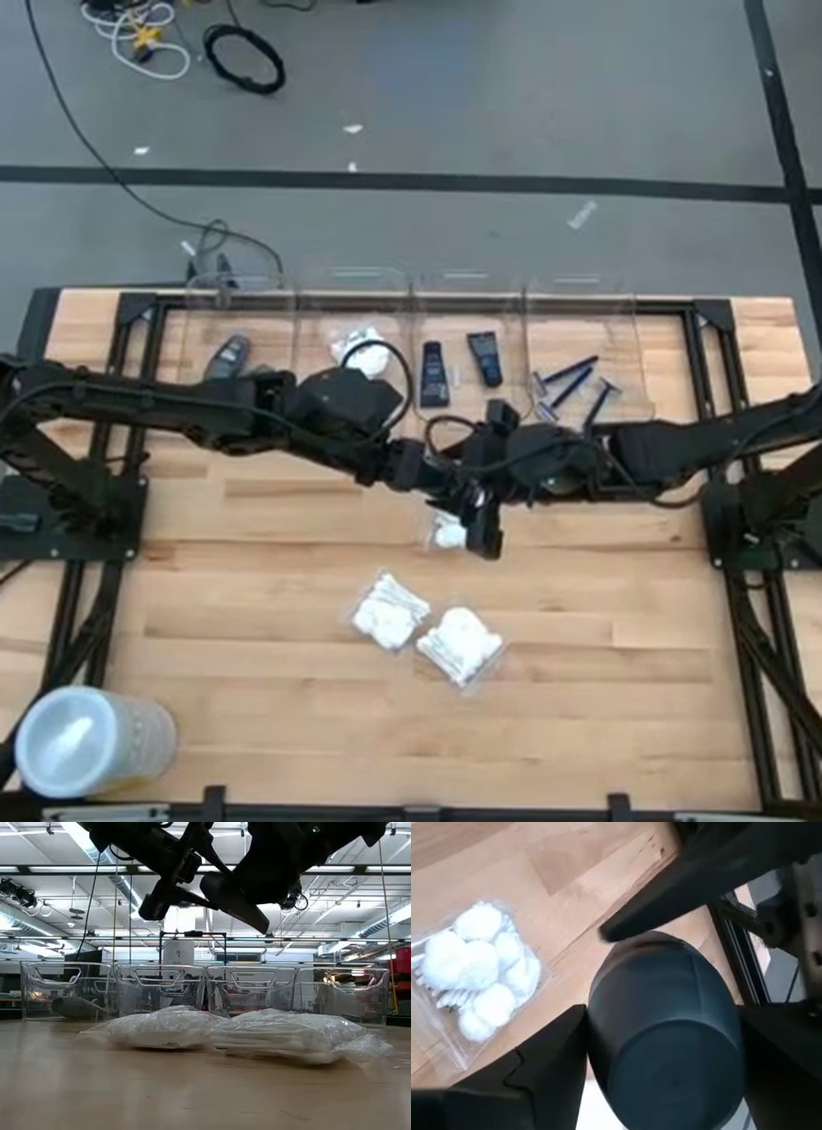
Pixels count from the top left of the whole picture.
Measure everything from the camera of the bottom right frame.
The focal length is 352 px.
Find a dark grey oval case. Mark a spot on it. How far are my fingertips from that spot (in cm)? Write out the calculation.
Where the fingertips would meet: pixel (660, 1024), depth ≈ 11.0 cm
Dark grey oval case: pixel (665, 1048), depth ≈ 7.5 cm
Ahead = object depth − fingertip depth = 7.5 − 11.0 = -3.5 cm
Right of the fingertips ≈ -0.2 cm
Down from the fingertips ≈ -0.1 cm
Distance = √(ahead² + right² + down²) = √((-3.5)² + (-0.2)² + (-0.1)²) = 3.5 cm
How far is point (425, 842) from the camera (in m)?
0.240
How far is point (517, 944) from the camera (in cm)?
26.4
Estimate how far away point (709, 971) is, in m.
0.096
